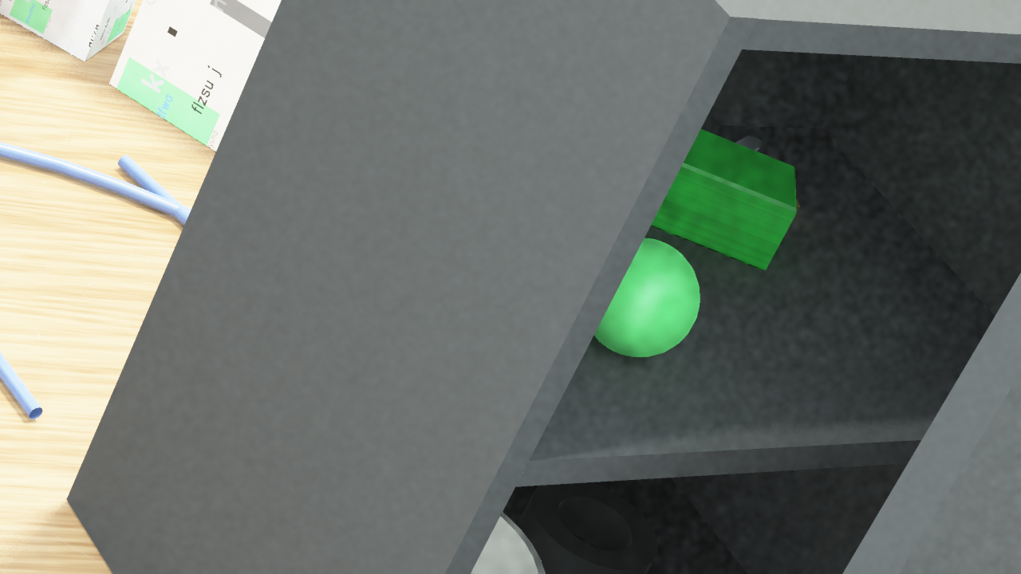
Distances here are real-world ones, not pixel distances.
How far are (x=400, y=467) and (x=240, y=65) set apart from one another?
42.7 cm

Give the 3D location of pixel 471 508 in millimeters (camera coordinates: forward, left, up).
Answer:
(1035, 12, -69)

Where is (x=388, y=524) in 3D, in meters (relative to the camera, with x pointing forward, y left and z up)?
(1.068, 0.039, -0.077)

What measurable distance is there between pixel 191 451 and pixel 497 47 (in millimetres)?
217

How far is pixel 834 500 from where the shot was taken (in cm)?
130.7

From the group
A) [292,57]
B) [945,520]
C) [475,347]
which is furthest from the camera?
[292,57]

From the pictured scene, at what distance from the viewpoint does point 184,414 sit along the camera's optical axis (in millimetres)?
1160

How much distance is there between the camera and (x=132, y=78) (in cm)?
147.7

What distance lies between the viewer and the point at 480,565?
48.97 inches

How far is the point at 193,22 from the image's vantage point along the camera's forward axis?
1.454m

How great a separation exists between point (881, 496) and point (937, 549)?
1.054 feet

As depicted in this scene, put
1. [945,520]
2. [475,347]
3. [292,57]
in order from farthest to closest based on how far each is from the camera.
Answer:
[292,57] → [475,347] → [945,520]

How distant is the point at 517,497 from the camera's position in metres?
1.324

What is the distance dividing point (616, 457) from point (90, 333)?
1.099 feet

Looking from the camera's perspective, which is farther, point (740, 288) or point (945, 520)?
point (740, 288)

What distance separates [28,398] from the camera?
1254 mm

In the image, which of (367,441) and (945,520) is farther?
(367,441)

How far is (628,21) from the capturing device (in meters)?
0.975

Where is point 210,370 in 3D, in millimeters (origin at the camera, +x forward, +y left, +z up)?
(1148, 104, -29)

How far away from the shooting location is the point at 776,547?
1333 mm

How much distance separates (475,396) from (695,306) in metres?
0.098

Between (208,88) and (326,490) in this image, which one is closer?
(326,490)

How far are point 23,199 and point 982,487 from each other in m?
0.545
